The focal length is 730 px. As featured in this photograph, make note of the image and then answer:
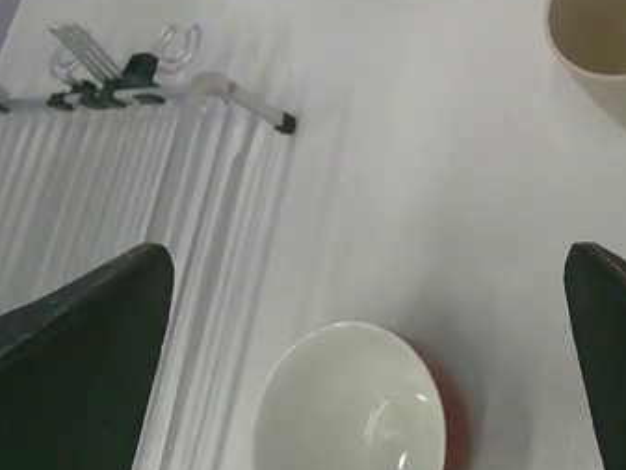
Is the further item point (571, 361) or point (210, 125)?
point (210, 125)

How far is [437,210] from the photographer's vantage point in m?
0.452

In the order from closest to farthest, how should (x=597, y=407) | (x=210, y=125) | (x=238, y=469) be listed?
(x=597, y=407)
(x=238, y=469)
(x=210, y=125)

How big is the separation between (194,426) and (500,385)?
8.66 inches

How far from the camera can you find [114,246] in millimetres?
617

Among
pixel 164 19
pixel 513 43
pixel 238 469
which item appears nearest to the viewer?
pixel 513 43

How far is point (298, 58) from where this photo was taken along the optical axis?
0.559 metres

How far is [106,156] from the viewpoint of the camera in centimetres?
65.6

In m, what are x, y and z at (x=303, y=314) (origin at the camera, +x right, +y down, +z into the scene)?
(-0.005, 0.052, 0.490)

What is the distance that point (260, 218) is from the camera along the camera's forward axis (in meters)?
0.535

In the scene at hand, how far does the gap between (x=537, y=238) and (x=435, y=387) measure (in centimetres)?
12.0

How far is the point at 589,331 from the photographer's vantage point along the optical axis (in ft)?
0.436

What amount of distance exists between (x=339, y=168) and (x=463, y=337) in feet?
0.498

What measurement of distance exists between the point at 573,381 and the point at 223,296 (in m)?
0.254

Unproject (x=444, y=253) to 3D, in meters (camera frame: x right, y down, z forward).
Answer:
(0.080, 0.011, 0.441)

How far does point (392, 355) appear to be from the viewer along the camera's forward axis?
1.262 feet

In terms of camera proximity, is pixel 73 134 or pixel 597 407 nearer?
pixel 597 407

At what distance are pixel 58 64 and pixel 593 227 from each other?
45.5 cm

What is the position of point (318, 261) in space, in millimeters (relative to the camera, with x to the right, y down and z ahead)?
(5, 17, 494)

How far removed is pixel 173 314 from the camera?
557 millimetres

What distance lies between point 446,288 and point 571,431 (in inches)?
4.19

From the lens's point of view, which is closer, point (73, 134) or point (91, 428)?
point (91, 428)

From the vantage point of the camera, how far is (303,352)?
0.389 meters
